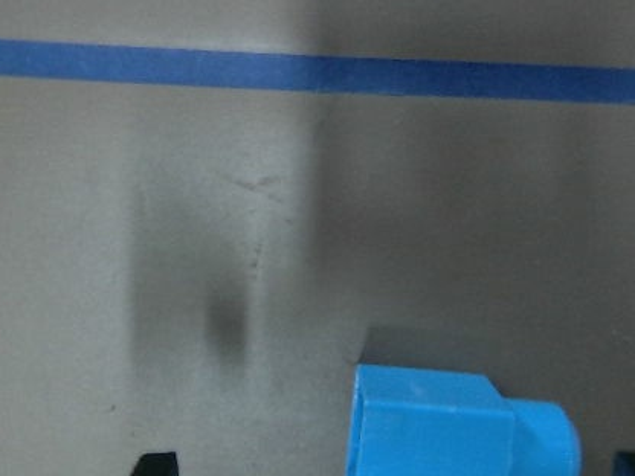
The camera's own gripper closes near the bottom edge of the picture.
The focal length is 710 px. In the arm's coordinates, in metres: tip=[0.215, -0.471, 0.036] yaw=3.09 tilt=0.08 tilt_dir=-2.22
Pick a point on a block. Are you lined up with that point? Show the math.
Block: pixel (449, 473)
Going straight down, the gripper lands at: (395, 443)
Error right in the image ≈ 0.012 m
Error up in the image ≈ -0.007 m
Image right, in the arm's axes = (cos(yaw), sin(yaw)) = (cos(3.09), sin(3.09)) = (-0.999, 0.052)
Image up, in the arm's axes = (-sin(yaw), cos(yaw)) = (-0.052, -0.999)
Move = error right × image right + error up × image up = 0.012 × (-0.999, 0.052) + (-0.007) × (-0.052, -0.999) = (-0.012, 0.008) m
New position = tip + move = (0.215, -0.471) + (-0.012, 0.008) = (0.203, -0.463) m
Length of the move = √((-0.012)² + 0.008²) = 0.014 m
Lined up (within 0.02 m)? 0.014 < 0.02, so yes
